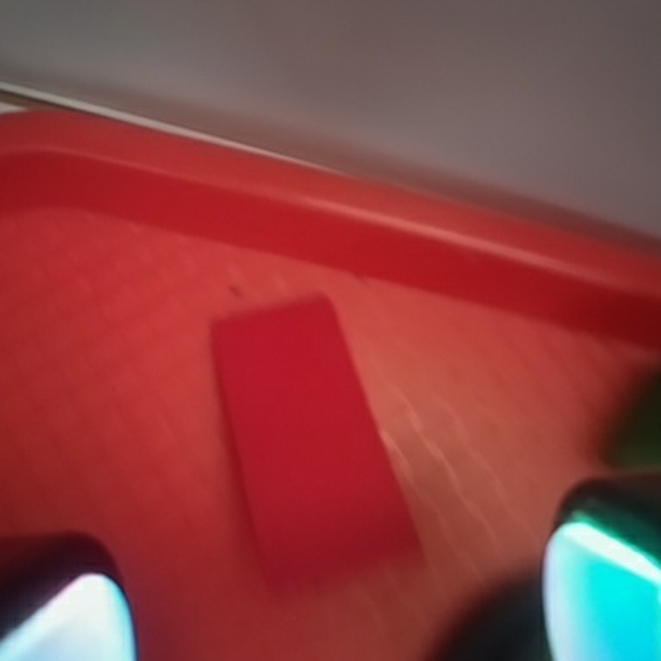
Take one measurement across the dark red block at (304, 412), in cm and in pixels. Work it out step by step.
Physical span ≈ 6.3 cm
Edges: (279, 309), (344, 571)
Span in the image = √((344 − 279)² + (571 − 309)²) = 270 px
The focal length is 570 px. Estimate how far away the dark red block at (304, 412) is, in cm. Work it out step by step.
Depth = focal length × physical span / span in the image = 570 × 6.3 / 270 = 13.3 cm
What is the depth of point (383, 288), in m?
0.152
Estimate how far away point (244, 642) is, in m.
0.127
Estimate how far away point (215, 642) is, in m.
0.126
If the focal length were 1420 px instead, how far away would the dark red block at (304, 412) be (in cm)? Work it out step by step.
Depth = focal length × physical span / span in the image = 1420 × 6.3 / 270 = 33.1 cm
